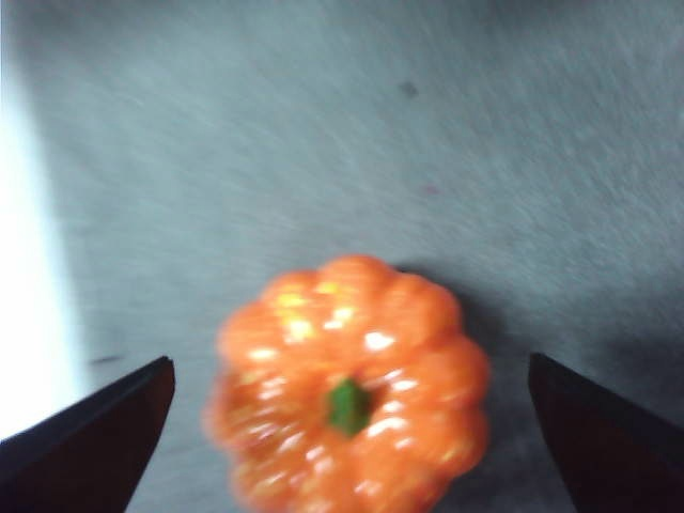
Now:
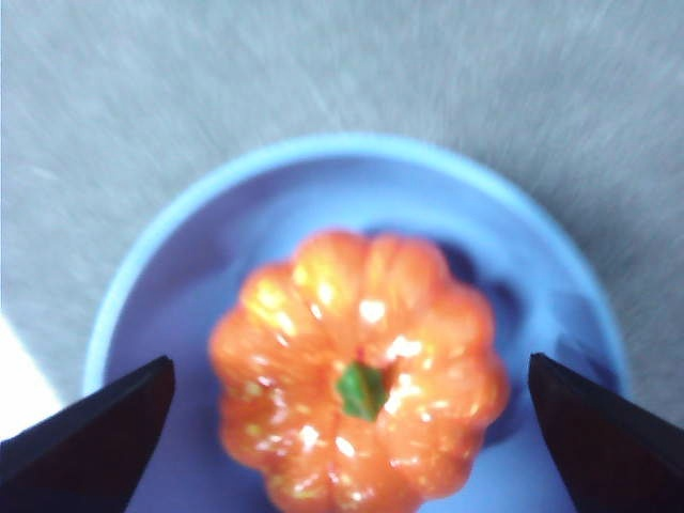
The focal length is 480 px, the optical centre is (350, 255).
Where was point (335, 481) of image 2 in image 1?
moved
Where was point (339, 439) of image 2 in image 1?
moved
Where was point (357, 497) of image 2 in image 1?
moved
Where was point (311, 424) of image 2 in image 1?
moved
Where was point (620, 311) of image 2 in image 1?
out of view
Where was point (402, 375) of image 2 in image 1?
moved
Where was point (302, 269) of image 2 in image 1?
moved
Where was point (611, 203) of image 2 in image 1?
out of view
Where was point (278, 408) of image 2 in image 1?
moved
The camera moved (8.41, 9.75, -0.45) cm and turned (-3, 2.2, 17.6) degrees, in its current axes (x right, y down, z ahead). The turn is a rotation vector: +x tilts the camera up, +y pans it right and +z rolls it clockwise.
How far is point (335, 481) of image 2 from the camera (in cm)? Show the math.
Match in image 1: it moved, so can't triangulate
Depth by eye ≈ 11.5 cm
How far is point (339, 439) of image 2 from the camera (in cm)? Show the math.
Match in image 1: it moved, so can't triangulate
Depth by eye ≈ 11.6 cm
